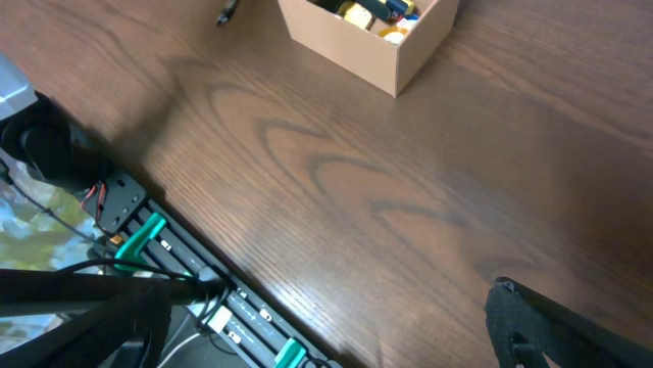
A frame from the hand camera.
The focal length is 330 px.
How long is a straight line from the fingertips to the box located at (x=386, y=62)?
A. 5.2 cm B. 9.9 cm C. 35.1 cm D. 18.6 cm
C
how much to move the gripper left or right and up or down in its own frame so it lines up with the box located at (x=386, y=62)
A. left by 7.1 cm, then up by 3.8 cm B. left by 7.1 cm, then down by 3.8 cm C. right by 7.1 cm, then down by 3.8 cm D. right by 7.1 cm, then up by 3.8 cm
D
